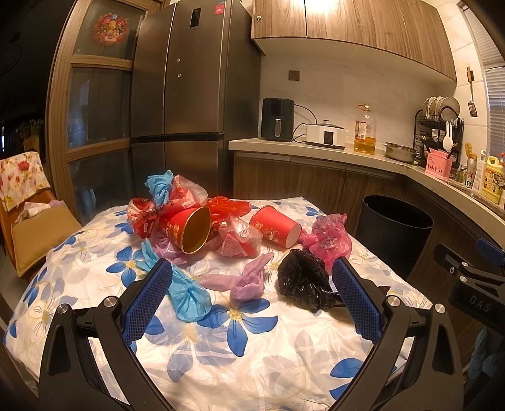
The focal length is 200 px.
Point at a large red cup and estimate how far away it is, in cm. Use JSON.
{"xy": [276, 227], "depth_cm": 35.9}
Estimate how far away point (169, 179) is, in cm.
33.8
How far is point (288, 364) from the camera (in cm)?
16.6
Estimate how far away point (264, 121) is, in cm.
122.9
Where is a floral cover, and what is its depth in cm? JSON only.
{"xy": [264, 353], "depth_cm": 18.0}
